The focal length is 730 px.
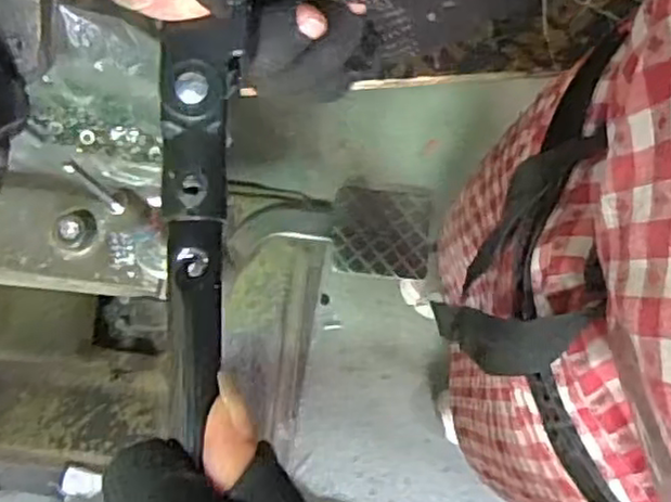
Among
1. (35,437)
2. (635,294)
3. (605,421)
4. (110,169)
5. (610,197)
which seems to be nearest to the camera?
(635,294)

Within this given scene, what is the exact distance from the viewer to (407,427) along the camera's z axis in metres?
1.194

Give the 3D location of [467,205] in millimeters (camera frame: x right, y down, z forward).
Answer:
(127, -44, 693)

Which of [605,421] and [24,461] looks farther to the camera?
[24,461]

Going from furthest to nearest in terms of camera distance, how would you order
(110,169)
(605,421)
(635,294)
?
(110,169) > (605,421) > (635,294)

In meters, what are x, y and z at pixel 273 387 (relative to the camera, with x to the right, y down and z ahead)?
(-0.093, 0.208, 1.127)

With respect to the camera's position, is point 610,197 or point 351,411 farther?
point 351,411

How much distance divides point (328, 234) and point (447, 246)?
330 millimetres

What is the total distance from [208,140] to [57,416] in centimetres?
99.8

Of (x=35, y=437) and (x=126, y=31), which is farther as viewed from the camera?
(x=35, y=437)

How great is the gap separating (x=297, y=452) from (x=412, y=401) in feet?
0.673

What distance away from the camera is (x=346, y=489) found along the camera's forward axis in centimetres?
117.7

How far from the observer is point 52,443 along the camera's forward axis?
1.103 metres

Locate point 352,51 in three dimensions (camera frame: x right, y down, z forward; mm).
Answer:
(7, -74, 269)

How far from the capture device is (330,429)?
120.4 cm

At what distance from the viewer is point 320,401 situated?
1.213 meters

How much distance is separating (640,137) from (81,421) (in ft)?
3.420

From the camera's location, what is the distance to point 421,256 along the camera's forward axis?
111.9 cm

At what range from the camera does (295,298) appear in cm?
116.3

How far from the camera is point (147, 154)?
49.5 centimetres

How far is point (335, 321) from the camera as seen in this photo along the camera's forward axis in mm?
1232

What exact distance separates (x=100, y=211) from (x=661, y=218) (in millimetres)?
306

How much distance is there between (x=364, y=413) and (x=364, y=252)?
28.1cm
